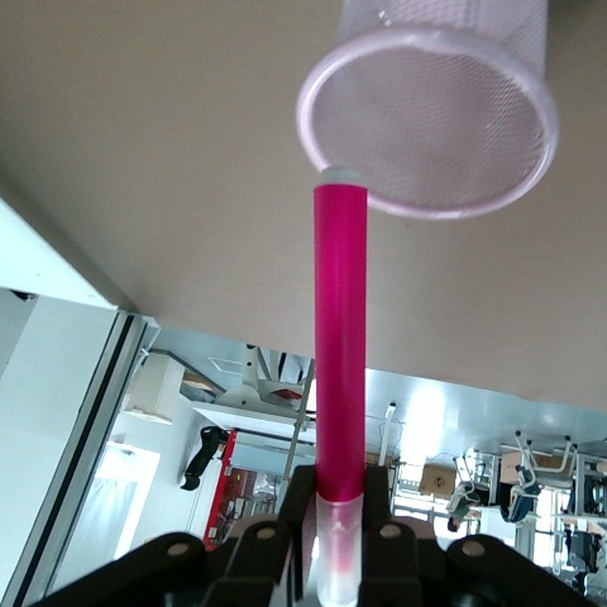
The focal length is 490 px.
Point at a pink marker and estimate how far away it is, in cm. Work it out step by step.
Location: (340, 381)
Endpoints: (316, 393), (364, 393)
Span in the image = 364 - 316 = 48 px
True span ~ 1.4 cm
Depth = focal length * true span / span in the image = 490 * 1.4 / 48 = 14.3 cm
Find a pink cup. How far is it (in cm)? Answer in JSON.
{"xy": [430, 120], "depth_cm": 21.6}
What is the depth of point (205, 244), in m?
0.492
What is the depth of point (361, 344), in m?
0.139
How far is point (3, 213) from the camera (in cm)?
50.1
